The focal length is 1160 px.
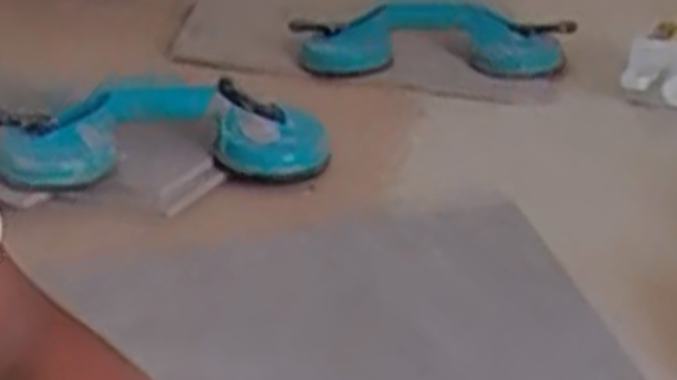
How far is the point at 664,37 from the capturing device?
3.893 ft

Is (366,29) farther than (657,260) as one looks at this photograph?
Yes

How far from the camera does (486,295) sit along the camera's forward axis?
891mm

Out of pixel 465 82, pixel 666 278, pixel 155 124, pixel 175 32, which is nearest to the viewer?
pixel 666 278

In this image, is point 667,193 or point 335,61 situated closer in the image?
point 667,193

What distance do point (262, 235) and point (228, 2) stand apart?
0.77 metres

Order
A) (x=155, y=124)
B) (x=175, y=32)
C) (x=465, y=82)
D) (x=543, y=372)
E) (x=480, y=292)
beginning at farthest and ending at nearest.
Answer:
(x=175, y=32)
(x=465, y=82)
(x=155, y=124)
(x=480, y=292)
(x=543, y=372)

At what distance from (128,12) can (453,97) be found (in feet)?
2.31

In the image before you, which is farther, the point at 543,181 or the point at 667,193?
the point at 543,181

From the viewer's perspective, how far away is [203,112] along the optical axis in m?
1.14

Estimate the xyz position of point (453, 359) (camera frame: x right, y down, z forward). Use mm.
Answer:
(83, 123, 839)

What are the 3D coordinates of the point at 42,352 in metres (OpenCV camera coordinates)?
(-0.113, 0.062, 0.449)

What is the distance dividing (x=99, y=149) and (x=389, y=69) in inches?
17.98

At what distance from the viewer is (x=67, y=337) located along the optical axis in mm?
450

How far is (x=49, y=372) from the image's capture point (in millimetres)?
448

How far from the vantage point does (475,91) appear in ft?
4.50

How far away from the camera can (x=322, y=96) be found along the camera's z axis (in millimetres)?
1377

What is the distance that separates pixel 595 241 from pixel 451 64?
1.005 ft

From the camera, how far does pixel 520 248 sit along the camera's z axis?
37.22 inches

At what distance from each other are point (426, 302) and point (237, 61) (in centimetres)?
71.6

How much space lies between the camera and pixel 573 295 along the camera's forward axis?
0.88 meters

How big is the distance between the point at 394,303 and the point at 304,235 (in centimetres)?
10.8

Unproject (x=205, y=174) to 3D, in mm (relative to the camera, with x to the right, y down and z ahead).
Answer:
(-129, -15, 1135)
